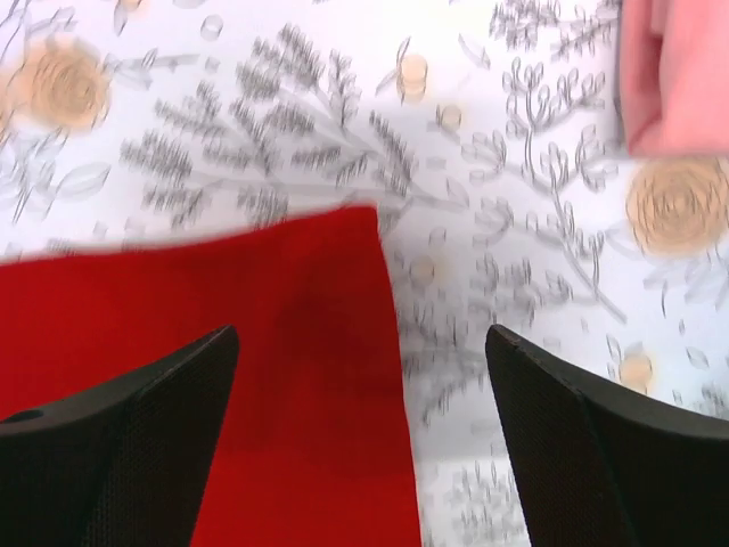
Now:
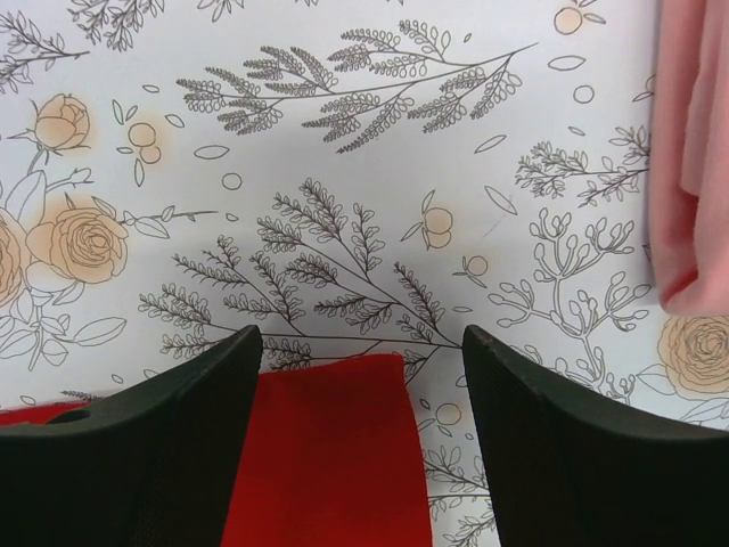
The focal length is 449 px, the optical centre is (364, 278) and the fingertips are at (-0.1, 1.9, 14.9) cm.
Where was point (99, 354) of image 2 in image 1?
[83, 202]
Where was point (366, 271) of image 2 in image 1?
[343, 119]
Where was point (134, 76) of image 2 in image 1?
out of view
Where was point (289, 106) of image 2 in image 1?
out of view
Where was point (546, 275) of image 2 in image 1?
[518, 126]
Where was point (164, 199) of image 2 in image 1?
[147, 43]
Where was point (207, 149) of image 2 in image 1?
out of view
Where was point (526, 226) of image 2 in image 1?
[499, 76]
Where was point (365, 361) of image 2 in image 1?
[341, 217]
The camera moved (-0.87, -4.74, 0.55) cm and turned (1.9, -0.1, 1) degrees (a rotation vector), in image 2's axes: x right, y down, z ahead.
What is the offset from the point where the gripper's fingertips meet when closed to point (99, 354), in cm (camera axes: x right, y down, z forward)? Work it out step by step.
In image 1: (83, 202)
Lens distortion: small
Without the rotation = (83, 202) rotated by (-1.9, 0.1, -1) degrees = (84, 222)
Shift in y = 222 - 354 = -132 px
Pixels from centre = 222 - 278 = -56 px
Depth = (focal length × move down - pixels from centre × move ahead) / shift = (449 × (-4.74) - (-56) × 0.55) / (-132) = (-2128.26 - (-30.8)) / (-132) = -2097.46 / (-132) = 15.9 cm
Right of the camera = (x - centre x) × depth / focal length = (99 - 364) × 15.9 / 449 = -9.4 cm
Down from the camera = (y - centre y) × depth / focal length = (354 - 278) × 15.9 / 449 = 2.7 cm
From the fingertips = (right, down, depth) - fingertips = (-9.4, 2.7, 15.9) - (-0.1, 1.9, 14.9) = (-9.3, 0.8, 1.0) cm
If I closed now, would that point be between the fingertips? no
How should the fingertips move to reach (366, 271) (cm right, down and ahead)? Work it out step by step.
In image 1: (343, 119)
Lens distortion: small
Without the rotation = (343, 119) rotated by (-1.9, 0.1, -1) degrees = (341, 136)
Shift in y = 136 - 271 = -135 px
Pixels from centre = 136 - 278 = -142 px
Depth = (focal length × move down - pixels from centre × move ahead) / shift = (449 × (-4.74) - (-142) × 0.55) / (-135) = (-2128.26 - (-78.1)) / (-135) = -2050.16 / (-135) = 15.2 cm
Right of the camera = (x - centre x) × depth / focal length = (366 - 364) × 15.2 / 449 = 0.1 cm
Down from the camera = (y - centre y) × depth / focal length = (271 - 278) × 15.2 / 449 = -0.2 cm
From the fingertips = (right, down, depth) - fingertips = (0.1, -0.2, 15.2) - (-0.1, 1.9, 14.9) = (0.2, -2.1, 0.3) cm
If I closed now, would that point be between the fingertips? no
